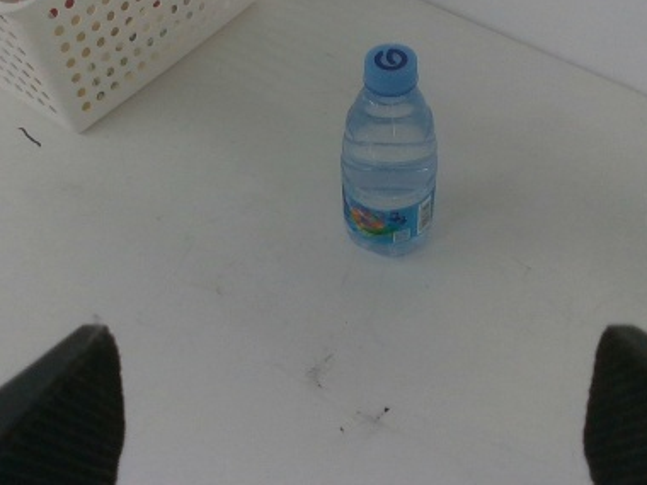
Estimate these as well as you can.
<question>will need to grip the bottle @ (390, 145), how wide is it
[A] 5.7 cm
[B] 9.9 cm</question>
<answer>[A]</answer>
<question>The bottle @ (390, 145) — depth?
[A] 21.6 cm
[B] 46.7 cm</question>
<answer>[B]</answer>
